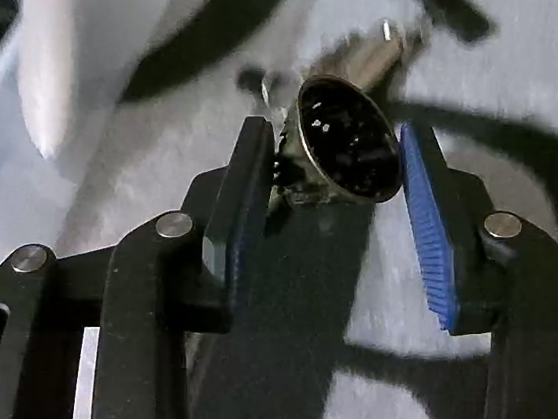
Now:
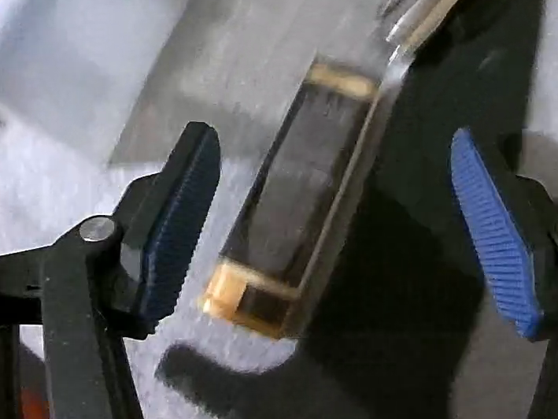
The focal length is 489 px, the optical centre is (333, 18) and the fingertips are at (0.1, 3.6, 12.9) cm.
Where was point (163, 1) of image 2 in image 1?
[57, 187]
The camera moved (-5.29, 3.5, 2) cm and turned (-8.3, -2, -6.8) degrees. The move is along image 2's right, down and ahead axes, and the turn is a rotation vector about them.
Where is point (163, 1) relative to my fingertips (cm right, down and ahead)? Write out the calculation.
In image 1: (57, 187)
Lens distortion: too large to triangulate
Estimated depth ~ 15.3 cm
Right of the camera ~ -5.6 cm
Down from the camera ~ -0.5 cm
From the fingertips = (right, down, depth) - fingertips = (-5.6, -0.5, 15.3) - (0.1, 3.6, 12.9) = (-5.7, -4.1, 2.4) cm
Between the fingers? no
